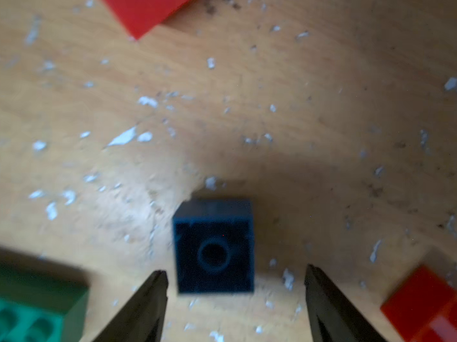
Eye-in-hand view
(1) What's the vertical misalignment between the gripper heading and the small red brick at [443, 313], seen in the wrist cam?
Solution: Move 0.3 inches down.
(2) I need to center on the small red brick at [443, 313]. Shift left or right?
Solution: Right, no doubt.
(3) Compute the lateral displacement of the dark-blue square brick at [214, 246] from the center of the fingertips.
Solution: 0.3 inches left, roughly.
(4) Up or down in the image to point at the dark-blue square brick at [214, 246]?
Solution: Move the hand up.
